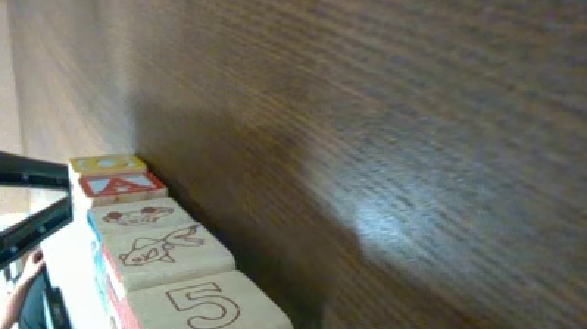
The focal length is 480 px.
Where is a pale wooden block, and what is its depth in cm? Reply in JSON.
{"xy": [162, 254], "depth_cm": 13.0}
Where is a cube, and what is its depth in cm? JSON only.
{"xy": [199, 319], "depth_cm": 10.5}
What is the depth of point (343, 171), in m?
0.095
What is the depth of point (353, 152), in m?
0.092
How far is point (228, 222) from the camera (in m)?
0.145
